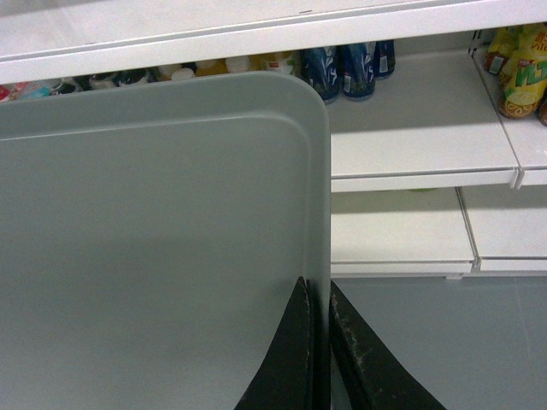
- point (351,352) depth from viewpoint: 0.070 m
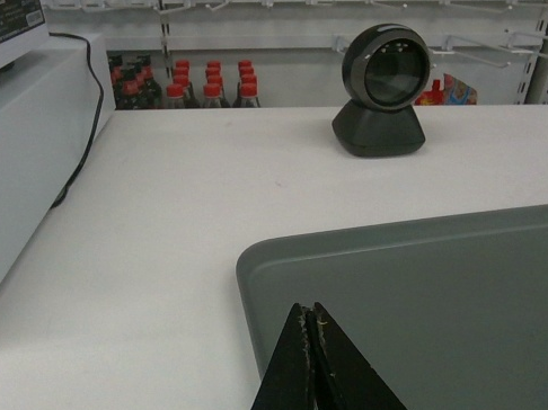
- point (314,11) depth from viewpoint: 1.054 m
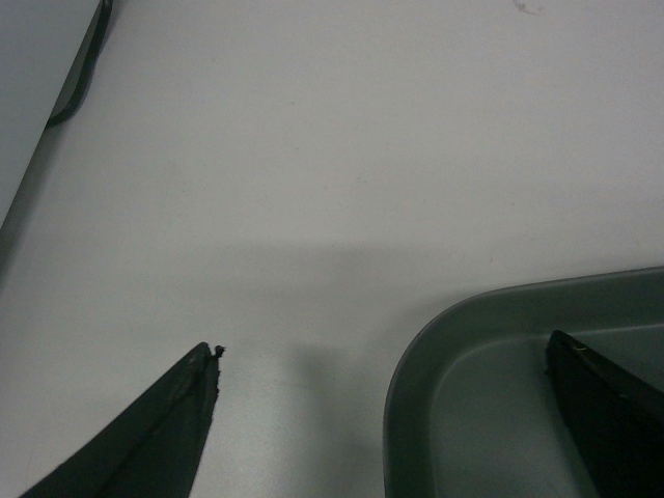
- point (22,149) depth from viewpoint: 0.160 m
